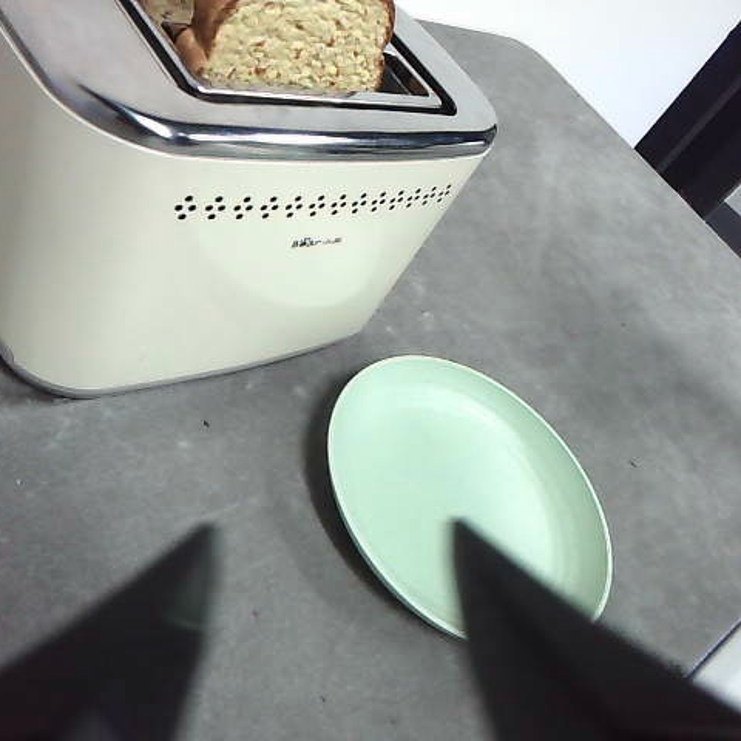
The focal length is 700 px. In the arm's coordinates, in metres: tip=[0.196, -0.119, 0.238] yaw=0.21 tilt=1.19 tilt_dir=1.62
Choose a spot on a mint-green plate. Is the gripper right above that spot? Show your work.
Mint-green plate: at (437, 446)
Going straight down, the gripper lands: below the image
Error right in the image ≈ 0.162 m
Error up in the image ≈ 0.238 m
Image right, in the arm's axes = (cos(yaw), sin(yaw)) = (cos(0.21), sin(0.21)) = (0.978, 0.208)
Image up, in the arm's axes = (-sin(yaw), cos(yaw)) = (-0.208, 0.978)
Move = error right × image right + error up × image up = 0.162 × (0.978, 0.208) + 0.238 × (-0.208, 0.978) = (0.109, 0.266) m
Goal = tip + move = (0.196, -0.119) + (0.109, 0.266) = (0.305, 0.147) m
Distance to move = √(0.109² + 0.266²) = 0.287 m
Lined up (within 0.02 m)? 0.287 ≥ 0.02, so no
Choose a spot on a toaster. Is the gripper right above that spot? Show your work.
Toaster: at (159, 227)
Going straight down, the gripper lands: below the image
Error right in the image ≈ -0.048 m
Error up in the image ≈ 0.174 m
Image right, in the arm's axes = (cos(yaw), sin(yaw)) = (cos(0.21), sin(0.21)) = (0.978, 0.208)
Image up, in the arm's axes = (-sin(yaw), cos(yaw)) = (-0.208, 0.978)
Move = error right × image right + error up × image up = -0.048 × (0.978, 0.208) + 0.174 × (-0.208, 0.978) = (-0.083, 0.160) m
Goal = tip + move = (0.196, -0.119) + (-0.083, 0.160) = (0.113, 0.041) m
Distance to move = √((-0.083)² + 0.160²) = 0.180 m
Lined up (within 0.02 m)? 0.180 ≥ 0.02, so no
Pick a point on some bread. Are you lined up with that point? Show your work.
Bread: at (311, 45)
Going straight down, the gripper lands: below the image
Error right in the image ≈ -0.008 m
Error up in the image ≈ 0.260 m
Image right, in the arm's axes = (cos(yaw), sin(yaw)) = (cos(0.21), sin(0.21)) = (0.978, 0.208)
Image up, in the arm's axes = (-sin(yaw), cos(yaw)) = (-0.208, 0.978)
Move = error right × image right + error up × image up = -0.008 × (0.978, 0.208) + 0.260 × (-0.208, 0.978) = (-0.062, 0.253) m
Goal = tip + move = (0.196, -0.119) + (-0.062, 0.253) = (0.134, 0.134) m
Distance to move = √((-0.062)² + 0.253²) = 0.260 m
Lined up (within 0.02 m)? 0.260 ≥ 0.02, so no
